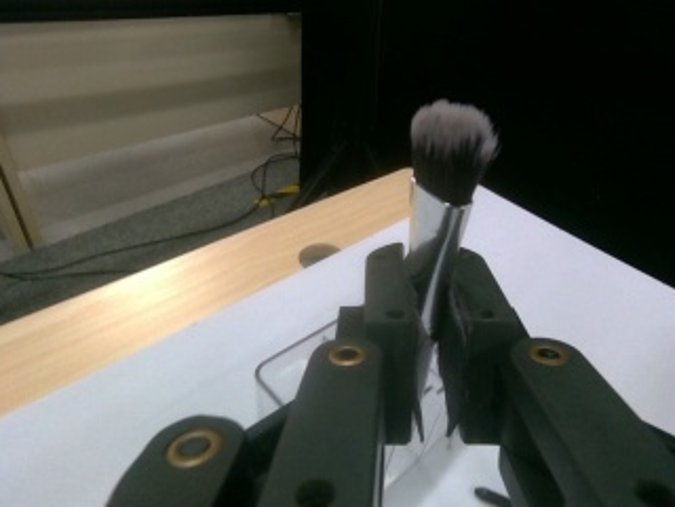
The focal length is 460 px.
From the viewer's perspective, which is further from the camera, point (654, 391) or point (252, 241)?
point (252, 241)

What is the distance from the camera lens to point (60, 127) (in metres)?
1.26

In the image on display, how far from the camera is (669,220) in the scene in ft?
2.78

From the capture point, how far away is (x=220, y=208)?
1684 millimetres

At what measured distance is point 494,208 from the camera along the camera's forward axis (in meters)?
0.54

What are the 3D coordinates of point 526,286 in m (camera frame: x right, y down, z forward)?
(0.185, 0.032, 0.434)

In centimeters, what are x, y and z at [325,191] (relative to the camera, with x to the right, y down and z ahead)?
(-3.6, -20.9, 154.7)

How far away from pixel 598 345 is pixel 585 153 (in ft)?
2.28

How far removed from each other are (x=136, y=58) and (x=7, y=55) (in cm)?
28.7

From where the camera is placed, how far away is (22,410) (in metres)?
0.30

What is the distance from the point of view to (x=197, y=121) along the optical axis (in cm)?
152.3

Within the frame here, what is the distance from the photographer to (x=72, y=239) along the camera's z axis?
4.803 feet

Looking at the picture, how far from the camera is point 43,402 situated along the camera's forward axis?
301 mm

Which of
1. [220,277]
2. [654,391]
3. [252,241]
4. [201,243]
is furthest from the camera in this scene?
[201,243]

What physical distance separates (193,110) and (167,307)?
123.6 centimetres

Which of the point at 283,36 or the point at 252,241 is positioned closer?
the point at 252,241

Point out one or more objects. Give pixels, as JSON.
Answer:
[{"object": "makeup brush", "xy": [441, 184]}]

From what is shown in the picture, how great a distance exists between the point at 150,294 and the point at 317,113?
108.0 cm
